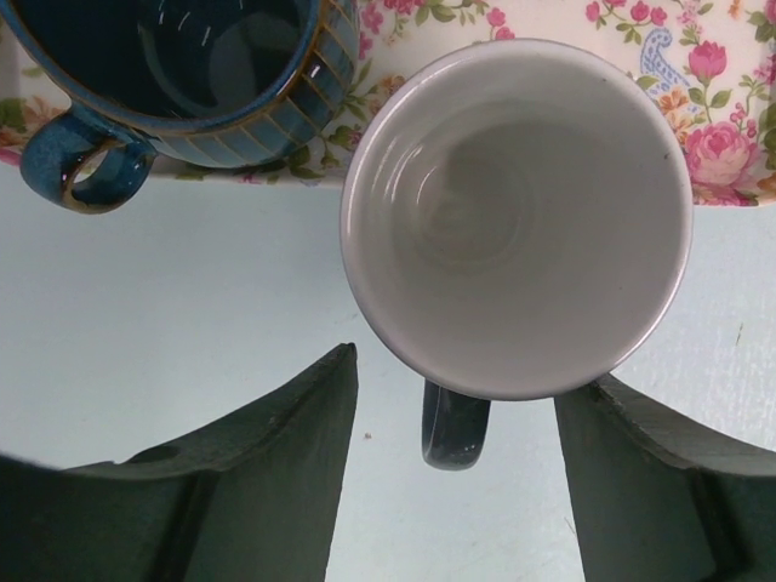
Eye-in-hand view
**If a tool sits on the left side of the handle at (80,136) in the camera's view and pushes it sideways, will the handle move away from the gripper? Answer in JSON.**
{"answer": "no"}

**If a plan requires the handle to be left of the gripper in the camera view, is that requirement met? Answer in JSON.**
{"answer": "yes"}

